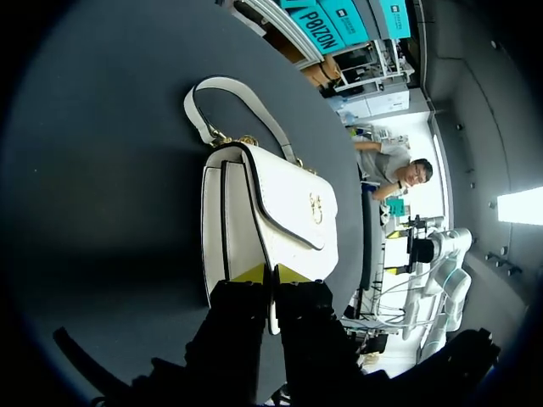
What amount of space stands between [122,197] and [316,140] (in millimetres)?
370

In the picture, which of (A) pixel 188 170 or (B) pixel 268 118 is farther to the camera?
(B) pixel 268 118

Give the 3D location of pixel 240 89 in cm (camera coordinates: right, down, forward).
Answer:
(-3.6, -13.4, 18.2)

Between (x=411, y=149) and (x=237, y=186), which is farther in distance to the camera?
(x=411, y=149)

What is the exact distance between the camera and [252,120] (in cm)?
20.9

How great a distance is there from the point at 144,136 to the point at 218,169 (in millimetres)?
68

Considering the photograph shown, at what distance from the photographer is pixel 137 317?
84 mm

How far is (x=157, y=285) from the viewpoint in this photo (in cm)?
10.5

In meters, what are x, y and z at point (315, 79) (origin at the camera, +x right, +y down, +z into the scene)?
(0.263, -0.733, 0.869)

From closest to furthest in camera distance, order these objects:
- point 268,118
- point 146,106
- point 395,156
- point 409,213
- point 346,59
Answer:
1. point 146,106
2. point 268,118
3. point 395,156
4. point 346,59
5. point 409,213

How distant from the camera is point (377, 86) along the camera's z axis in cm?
285.1

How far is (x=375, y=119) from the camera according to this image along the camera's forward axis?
12.868 feet

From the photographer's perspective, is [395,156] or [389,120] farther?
[389,120]

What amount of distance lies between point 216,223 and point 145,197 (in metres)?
0.059

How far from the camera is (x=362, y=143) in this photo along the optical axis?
1.280m

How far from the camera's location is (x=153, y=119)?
0.368 feet

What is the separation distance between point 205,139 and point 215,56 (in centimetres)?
12.7

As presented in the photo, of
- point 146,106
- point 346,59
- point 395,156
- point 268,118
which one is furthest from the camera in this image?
point 346,59

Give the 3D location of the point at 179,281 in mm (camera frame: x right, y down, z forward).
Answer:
(-74, 64, 120)

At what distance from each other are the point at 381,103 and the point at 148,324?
193.78 inches

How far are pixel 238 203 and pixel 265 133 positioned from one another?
0.141 m

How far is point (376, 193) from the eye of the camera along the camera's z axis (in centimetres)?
121.9

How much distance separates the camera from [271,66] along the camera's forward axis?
259 millimetres
